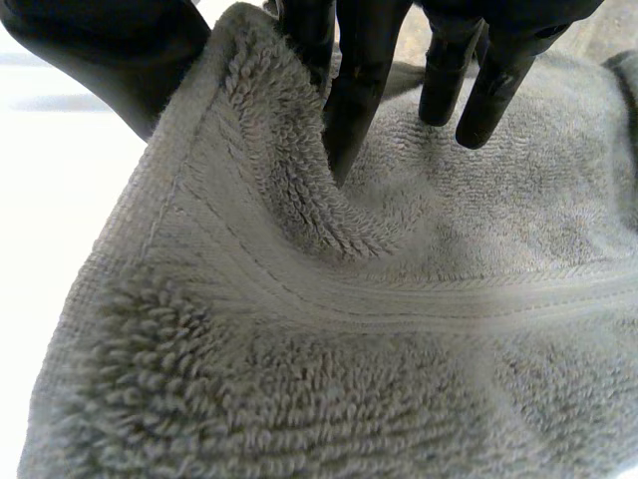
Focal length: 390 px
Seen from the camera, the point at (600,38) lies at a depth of 57 cm.
